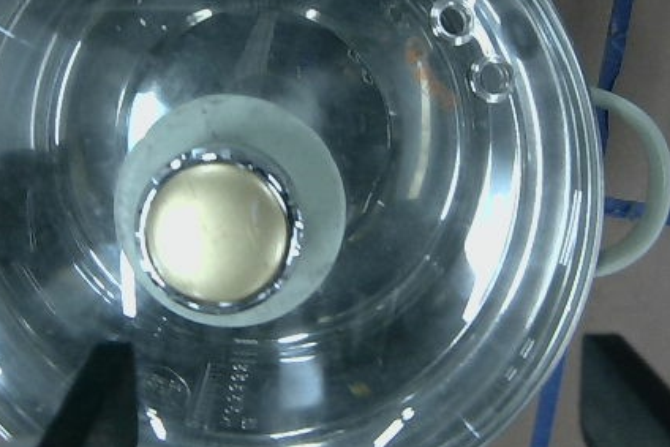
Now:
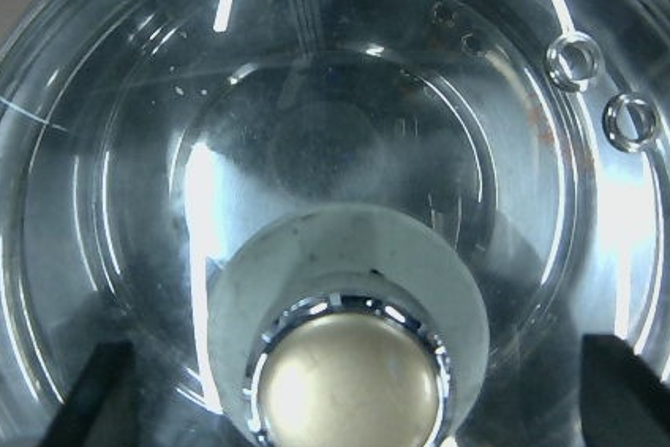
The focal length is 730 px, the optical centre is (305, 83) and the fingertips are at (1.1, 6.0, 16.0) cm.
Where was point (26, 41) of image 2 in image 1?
out of view
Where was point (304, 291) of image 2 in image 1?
[200, 145]
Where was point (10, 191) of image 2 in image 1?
out of view
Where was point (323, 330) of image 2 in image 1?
[208, 175]
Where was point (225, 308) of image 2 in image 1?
[137, 164]
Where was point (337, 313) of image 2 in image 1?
[223, 163]
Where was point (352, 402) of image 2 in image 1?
[217, 232]
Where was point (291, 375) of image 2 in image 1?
[176, 202]
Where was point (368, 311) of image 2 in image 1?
[249, 171]
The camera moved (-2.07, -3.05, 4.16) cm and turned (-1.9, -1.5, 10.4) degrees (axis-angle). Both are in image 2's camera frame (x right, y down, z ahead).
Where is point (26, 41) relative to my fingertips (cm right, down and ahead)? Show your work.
In image 1: out of view, so can't triangulate
Depth by eye: about 20.5 cm
Right of the camera = (x - centre x) * depth / focal length = (26 - 305) * 20.5 / 730 = -7.8 cm
Down from the camera = (y - centre y) * depth / focal length = (41 - 83) * 20.5 / 730 = -1.2 cm
Offset = (right, down, depth) - fingertips = (-7.8, -1.2, 20.5) - (1.1, 6.0, 16.0) = (-8.9, -7.2, 4.5) cm
Between the fingers? no
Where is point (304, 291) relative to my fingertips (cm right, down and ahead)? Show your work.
In image 1: (200, 145)
Lens distortion: small
Corrected for the turn = (200, 145) rotated by (1.9, 1.5, -10.4) degrees = (230, 137)
Shift in y = 137 - 291 = -154 px
Pixels from centre = 137 - 83 = 54 px
Depth = (focal length * move down - pixels from centre * move ahead) / shift = (730 * (-3.05) - 54 * 4.16) / (-154) = (-2226.5 - 224.64) / (-154) = -2451.14 / (-154) = 15.9 cm
Right of the camera = (x - centre x) * depth / focal length = (304 - 305) * 15.9 / 730 = 0.0 cm
Down from the camera = (y - centre y) * depth / focal length = (291 - 83) * 15.9 / 730 = 4.5 cm
Offset = (right, down, depth) - fingertips = (0.0, 4.5, 15.9) - (1.1, 6.0, 16.0) = (-1.1, -1.5, -0.1) cm
Between the fingers? maybe
